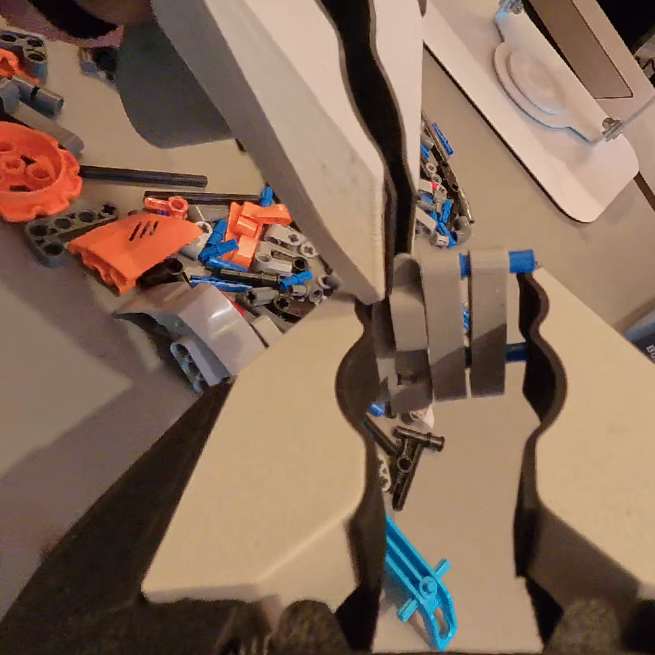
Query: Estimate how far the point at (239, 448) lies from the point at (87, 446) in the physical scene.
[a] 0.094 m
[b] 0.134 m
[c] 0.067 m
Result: [b]
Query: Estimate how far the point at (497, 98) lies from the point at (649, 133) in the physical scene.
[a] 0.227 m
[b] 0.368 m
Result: [a]
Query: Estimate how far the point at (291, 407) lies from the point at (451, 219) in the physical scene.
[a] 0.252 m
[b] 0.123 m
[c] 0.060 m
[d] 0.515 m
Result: [a]
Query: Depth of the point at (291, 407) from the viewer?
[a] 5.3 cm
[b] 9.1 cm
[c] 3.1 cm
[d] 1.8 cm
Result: [b]
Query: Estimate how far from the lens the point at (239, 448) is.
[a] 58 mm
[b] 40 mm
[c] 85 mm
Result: [c]
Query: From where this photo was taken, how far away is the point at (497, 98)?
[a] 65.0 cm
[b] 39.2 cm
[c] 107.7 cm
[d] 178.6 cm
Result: [b]
